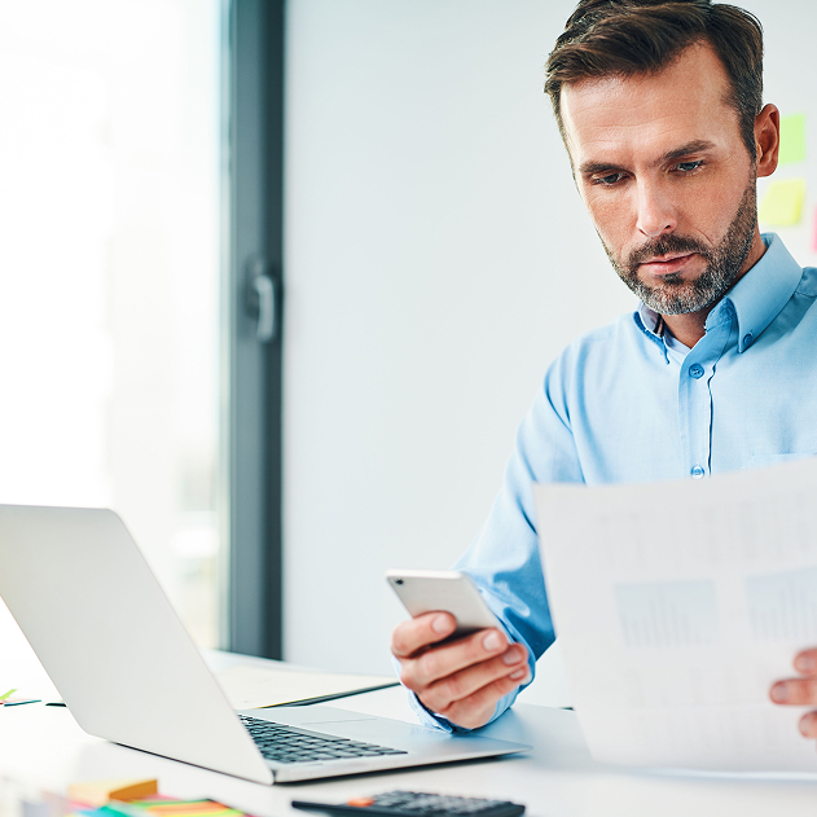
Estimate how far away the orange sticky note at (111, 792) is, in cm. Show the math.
Endpoints: (67, 796), (157, 789)
Real span ≈ 5.5 cm
Apparent span = √((157 − 67)² + (796 − 789)²) = 90 px
Focal length ≈ 1100 px
Depth = focal length × real span ÷ apparent span = 1100 × 5.5 ÷ 90 = 67.2 cm
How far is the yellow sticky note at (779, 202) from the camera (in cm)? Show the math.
Endpoints: (782, 180), (782, 226)
Real span ≈ 7.7 cm
Apparent span = 226 − 180 = 46 px
Depth = focal length × real span ÷ apparent span = 1100 × 7.7 ÷ 46 = 184.1 cm
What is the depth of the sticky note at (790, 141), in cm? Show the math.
Endpoints: (793, 114), (792, 163)
Real span ≈ 8.1 cm
Apparent span = √((793 − 792)² + (163 − 114)²) = 49 px
Depth = focal length × real span ÷ apparent span = 1100 × 8.1 ÷ 49 = 181.8 cm
